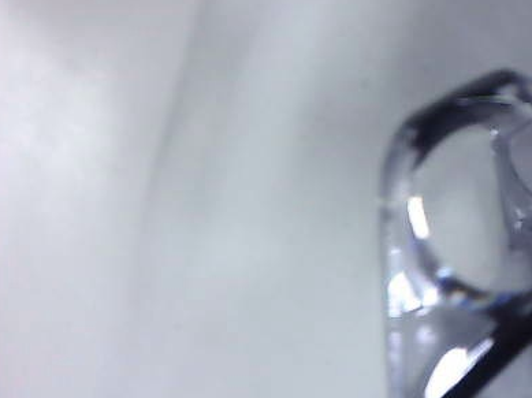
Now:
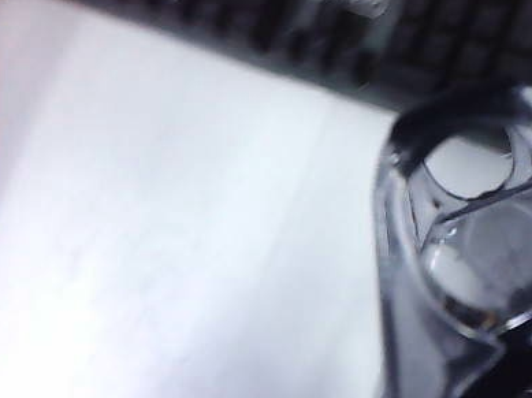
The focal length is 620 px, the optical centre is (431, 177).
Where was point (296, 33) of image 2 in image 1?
out of view
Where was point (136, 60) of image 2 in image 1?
out of view
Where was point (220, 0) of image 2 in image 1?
out of view
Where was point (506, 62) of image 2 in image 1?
out of view
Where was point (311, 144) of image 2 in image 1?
out of view
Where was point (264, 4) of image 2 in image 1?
out of view
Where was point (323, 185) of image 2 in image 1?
out of view
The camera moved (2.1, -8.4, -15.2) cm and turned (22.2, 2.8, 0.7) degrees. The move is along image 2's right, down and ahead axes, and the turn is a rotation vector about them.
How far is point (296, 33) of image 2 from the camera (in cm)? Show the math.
Same point in image 1: out of view, so can't triangulate
Estimated depth: about 32.6 cm
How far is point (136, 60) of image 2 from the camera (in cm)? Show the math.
Same point in image 1: out of view, so can't triangulate
Estimated depth: about 39.0 cm
